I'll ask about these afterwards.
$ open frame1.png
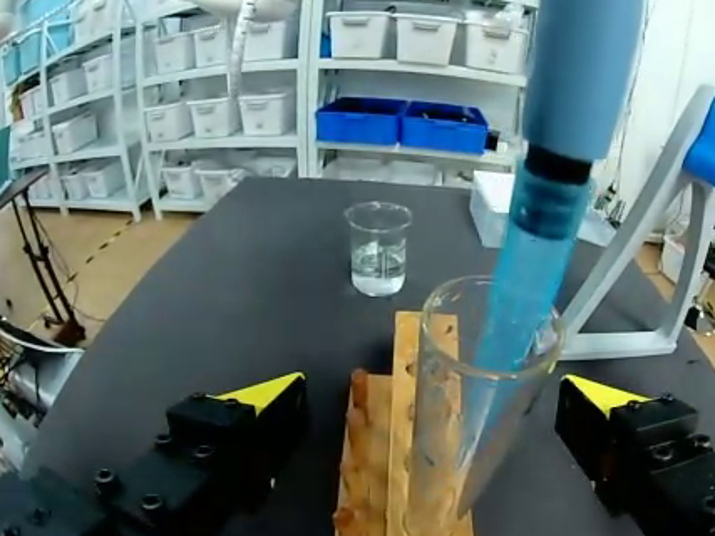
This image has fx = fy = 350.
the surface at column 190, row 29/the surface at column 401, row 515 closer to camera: surface at column 401, row 515
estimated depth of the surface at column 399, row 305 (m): 0.36
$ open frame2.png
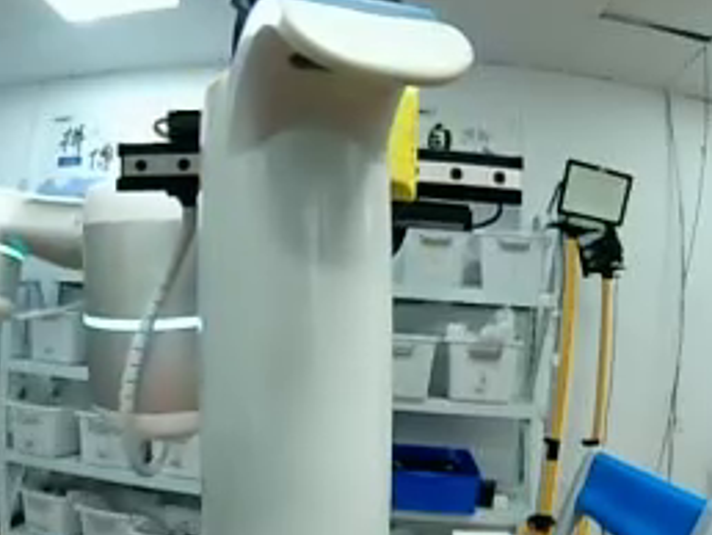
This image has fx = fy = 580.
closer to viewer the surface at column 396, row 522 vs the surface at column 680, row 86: surface at column 396, row 522
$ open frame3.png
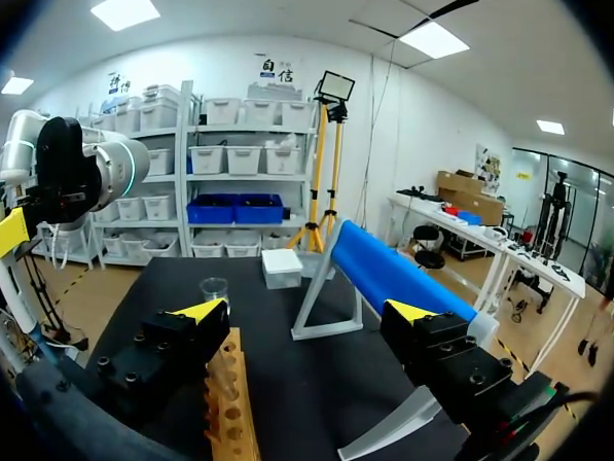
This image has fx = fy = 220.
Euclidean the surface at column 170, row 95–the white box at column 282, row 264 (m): 1.92
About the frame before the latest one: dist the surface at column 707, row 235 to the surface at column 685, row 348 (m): 0.62
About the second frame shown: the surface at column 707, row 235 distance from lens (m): 2.71
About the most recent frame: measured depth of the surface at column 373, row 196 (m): 2.71
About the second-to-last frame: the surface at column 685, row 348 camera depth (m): 2.63
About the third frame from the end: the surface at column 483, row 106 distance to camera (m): 1.95
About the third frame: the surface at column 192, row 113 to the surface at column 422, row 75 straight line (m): 3.10
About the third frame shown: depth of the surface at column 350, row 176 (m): 2.53
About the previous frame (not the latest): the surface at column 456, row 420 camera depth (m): 2.63
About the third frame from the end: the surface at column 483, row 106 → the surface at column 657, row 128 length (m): 1.37
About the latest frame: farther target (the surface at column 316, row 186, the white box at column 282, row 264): surface at column 316, row 186
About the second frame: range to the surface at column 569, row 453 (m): 2.54
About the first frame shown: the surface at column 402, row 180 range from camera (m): 1.96
